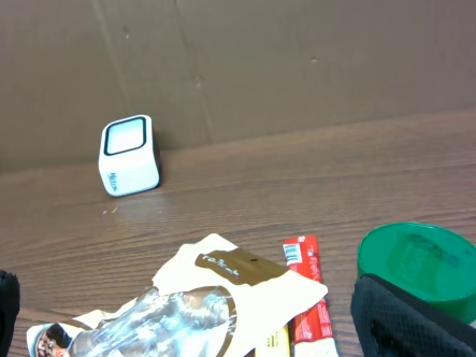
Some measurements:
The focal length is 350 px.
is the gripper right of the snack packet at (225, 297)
No
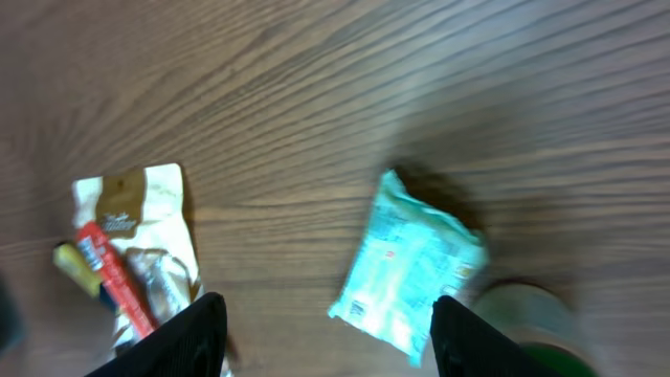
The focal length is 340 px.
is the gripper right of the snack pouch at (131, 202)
Yes
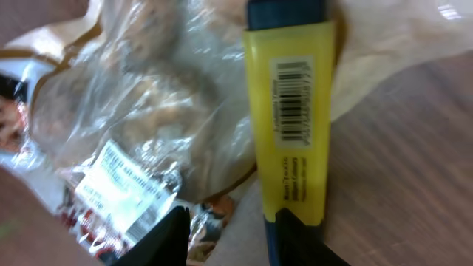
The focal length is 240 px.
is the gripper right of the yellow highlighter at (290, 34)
No
